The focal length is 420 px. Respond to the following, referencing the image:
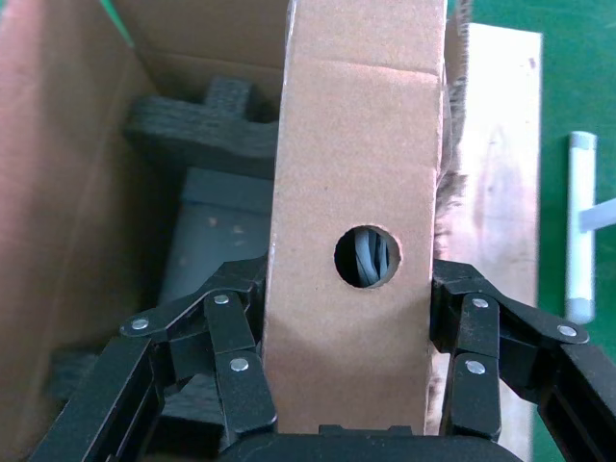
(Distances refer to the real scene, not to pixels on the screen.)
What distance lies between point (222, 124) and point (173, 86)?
0.11m

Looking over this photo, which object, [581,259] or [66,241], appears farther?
[581,259]

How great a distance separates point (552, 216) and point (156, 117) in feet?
3.41

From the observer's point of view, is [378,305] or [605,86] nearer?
[378,305]

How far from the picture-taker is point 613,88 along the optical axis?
3.722 feet

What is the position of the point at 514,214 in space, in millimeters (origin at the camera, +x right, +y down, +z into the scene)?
(539, -44, 1076)

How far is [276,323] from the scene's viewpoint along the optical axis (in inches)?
4.91

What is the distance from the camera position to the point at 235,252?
511mm

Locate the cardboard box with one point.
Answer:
(357, 183)

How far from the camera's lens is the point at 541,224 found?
1087 mm

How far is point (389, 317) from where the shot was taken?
12.5cm

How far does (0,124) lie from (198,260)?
0.837 feet

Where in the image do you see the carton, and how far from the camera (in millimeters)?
(15, 249), 322 millimeters

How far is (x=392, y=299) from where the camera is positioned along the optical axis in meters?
0.13

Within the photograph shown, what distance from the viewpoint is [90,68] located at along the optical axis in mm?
382

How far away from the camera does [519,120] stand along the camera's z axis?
1.11 m

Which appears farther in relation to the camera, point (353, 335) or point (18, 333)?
point (18, 333)

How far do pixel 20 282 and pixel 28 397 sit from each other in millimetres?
104

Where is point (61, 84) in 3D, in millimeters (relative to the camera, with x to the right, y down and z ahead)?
(-200, -119, 345)
